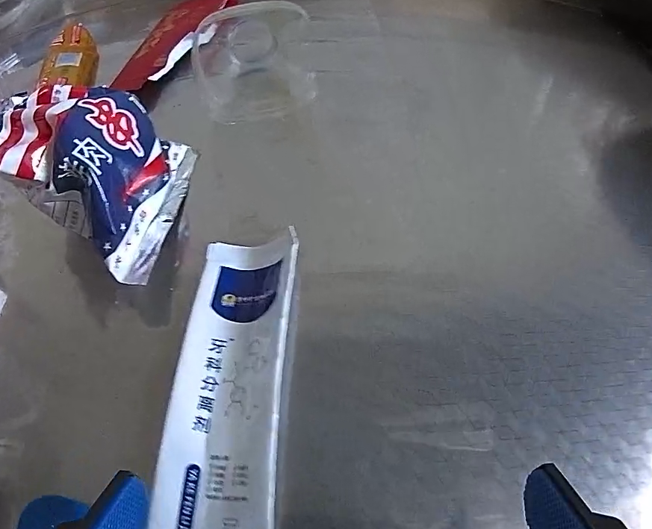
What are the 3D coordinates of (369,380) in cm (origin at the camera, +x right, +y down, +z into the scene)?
(1.5, 4.0, 15.6)

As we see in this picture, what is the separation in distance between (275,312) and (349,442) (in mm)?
53

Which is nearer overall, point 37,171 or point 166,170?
point 37,171

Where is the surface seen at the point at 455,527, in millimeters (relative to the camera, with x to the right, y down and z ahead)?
(42, 84, 125)

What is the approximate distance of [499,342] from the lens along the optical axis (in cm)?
16.4

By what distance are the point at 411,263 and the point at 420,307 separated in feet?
0.069

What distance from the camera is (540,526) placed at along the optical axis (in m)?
0.088

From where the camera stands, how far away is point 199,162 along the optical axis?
0.731ft

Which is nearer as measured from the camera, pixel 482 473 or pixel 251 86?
pixel 482 473

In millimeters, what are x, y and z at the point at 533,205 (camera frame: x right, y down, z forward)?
(100, -32, 206)

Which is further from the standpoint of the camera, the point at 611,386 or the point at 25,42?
the point at 25,42

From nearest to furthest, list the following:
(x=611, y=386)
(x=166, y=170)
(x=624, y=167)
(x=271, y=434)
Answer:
1. (x=271, y=434)
2. (x=611, y=386)
3. (x=166, y=170)
4. (x=624, y=167)

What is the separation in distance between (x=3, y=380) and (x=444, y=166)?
22.7cm

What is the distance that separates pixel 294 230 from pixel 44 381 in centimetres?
12.2

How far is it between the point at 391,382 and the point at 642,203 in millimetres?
185

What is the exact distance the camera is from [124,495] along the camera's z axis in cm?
9.0

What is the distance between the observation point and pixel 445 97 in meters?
0.256

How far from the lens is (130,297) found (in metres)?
0.177

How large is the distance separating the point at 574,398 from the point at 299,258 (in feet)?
0.402

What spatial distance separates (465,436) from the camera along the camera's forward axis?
5.65 inches

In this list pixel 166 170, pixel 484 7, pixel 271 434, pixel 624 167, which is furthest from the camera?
pixel 484 7

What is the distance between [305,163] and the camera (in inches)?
8.65

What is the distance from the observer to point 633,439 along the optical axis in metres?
0.140
